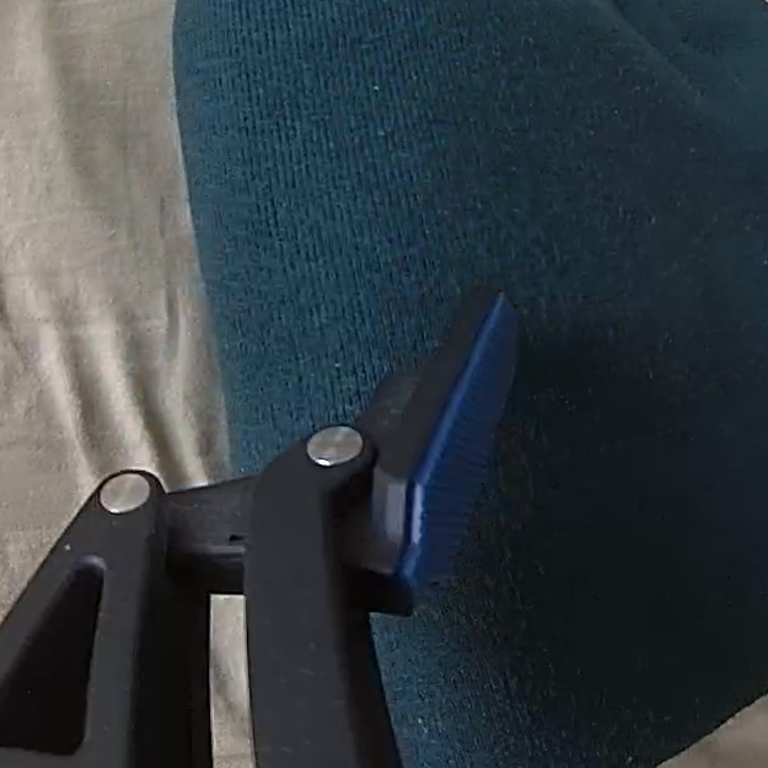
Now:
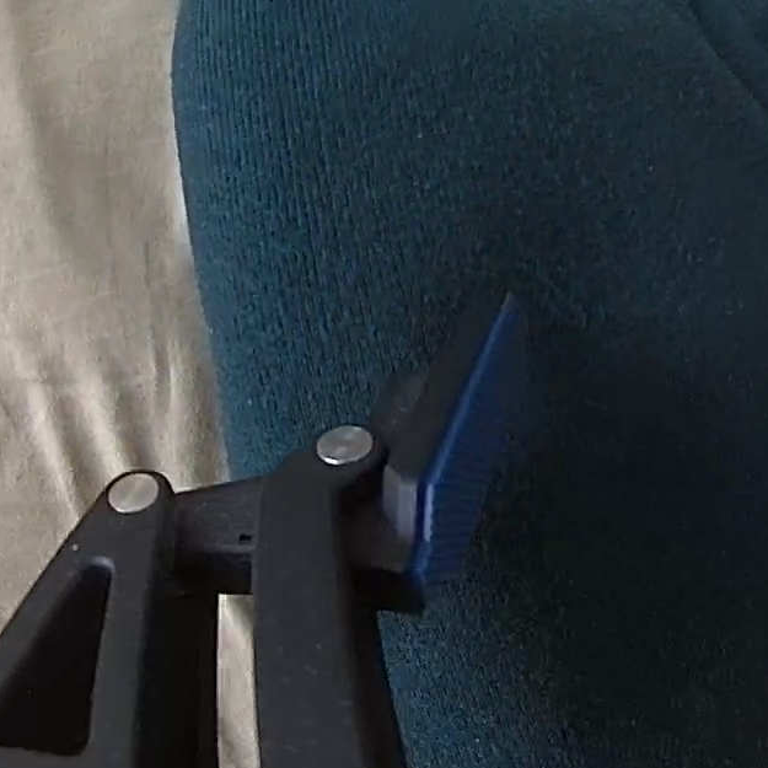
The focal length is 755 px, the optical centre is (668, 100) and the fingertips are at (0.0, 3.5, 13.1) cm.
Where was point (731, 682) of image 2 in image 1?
[677, 644]
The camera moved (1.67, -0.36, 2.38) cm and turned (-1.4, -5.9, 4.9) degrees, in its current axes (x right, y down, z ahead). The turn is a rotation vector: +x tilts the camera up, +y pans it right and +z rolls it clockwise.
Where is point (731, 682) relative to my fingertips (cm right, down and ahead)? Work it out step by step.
Same point in image 1: (677, 644)
Lens distortion: too large to triangulate
Depth by eye ~ 12.7 cm
Right of the camera ~ 1.4 cm
Down from the camera ~ 12.6 cm
From the fingertips = (right, down, depth) - fingertips = (1.4, 12.6, 12.7) - (0.0, 3.5, 13.1) = (1.4, 9.1, -0.4) cm
Between the fingers? no
